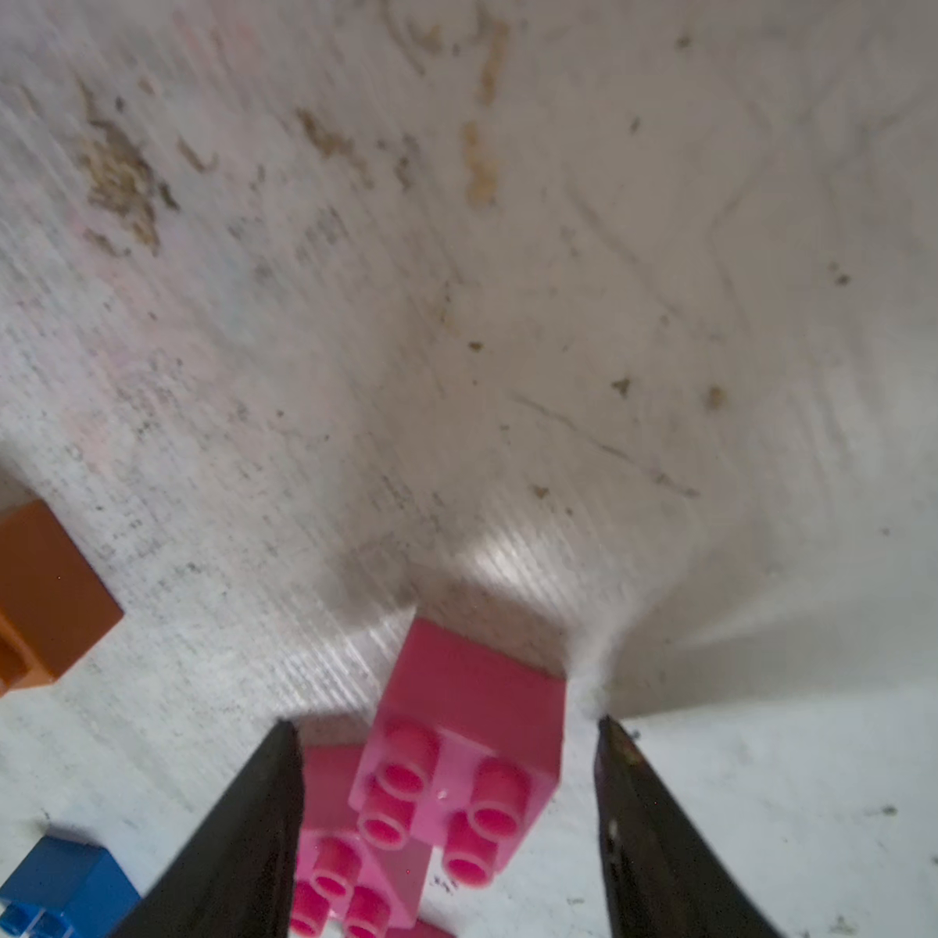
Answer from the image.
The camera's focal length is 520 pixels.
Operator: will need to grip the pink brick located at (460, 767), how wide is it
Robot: 3 cm
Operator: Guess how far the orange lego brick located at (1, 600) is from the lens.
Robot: 11 cm
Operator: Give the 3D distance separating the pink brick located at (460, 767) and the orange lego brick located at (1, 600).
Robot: 10 cm
